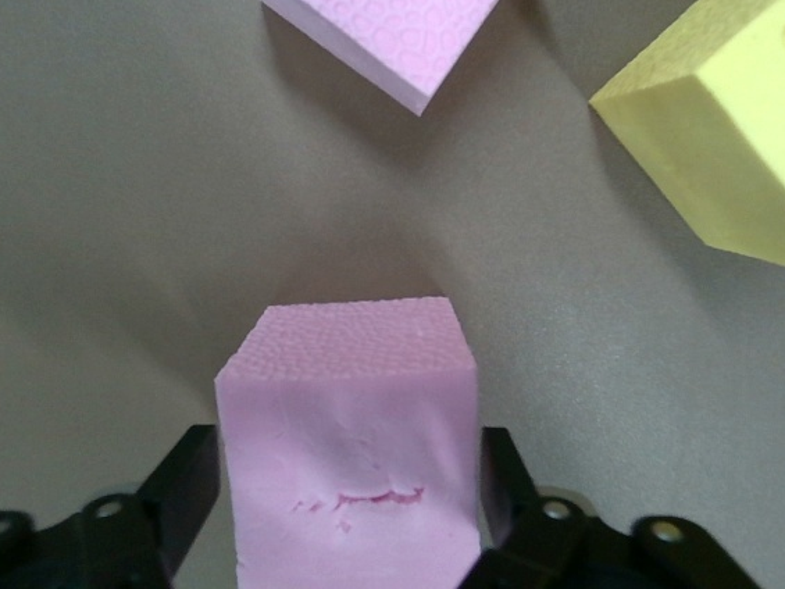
1. If something struck the yellow block at column 716, row 109 on its left as seen in the photo, would the yellow block at column 716, row 109 move toward the middle or the edge of the frame?
The edge.
2. The arm sets a ruler down so it separates the yellow block at column 716, row 109 from the pink block at column 348, row 400. Which side of the ruler is the pink block at column 348, row 400 on in the image, right or left?
Left.
